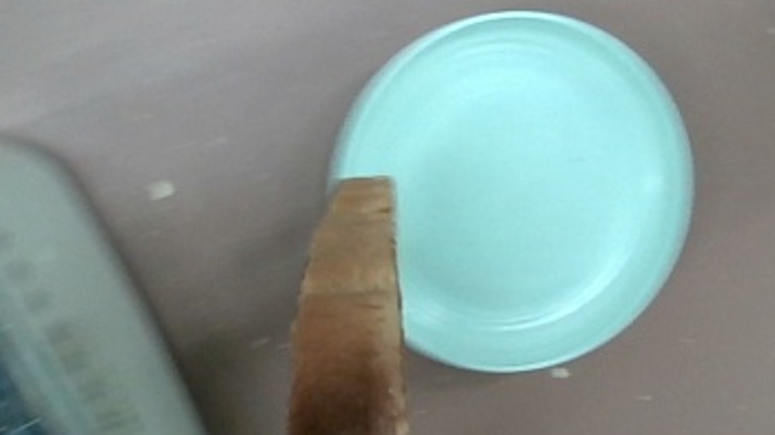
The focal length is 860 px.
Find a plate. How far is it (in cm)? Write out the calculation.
Location: (527, 138)
Edge pixels: (452, 26), (596, 345)
Size in pixels = sqrt((596 - 452)^2 + (345 - 26)^2) = 350 px
Actual size: about 20.0 cm
Depth = focal length * actual size / size in pixels = 860 * 20.0 / 350 = 49.1 cm
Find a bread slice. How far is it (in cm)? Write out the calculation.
Location: (345, 398)
Edge pixels: (294, 371), (400, 371)
Size in pixels = 400 - 294 = 106 px
Actual size: about 1.7 cm
Depth = focal length * actual size / size in pixels = 860 * 1.7 / 106 = 13.8 cm
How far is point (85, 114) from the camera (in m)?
0.45
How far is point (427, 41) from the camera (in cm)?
45.2
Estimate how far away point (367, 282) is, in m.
0.16
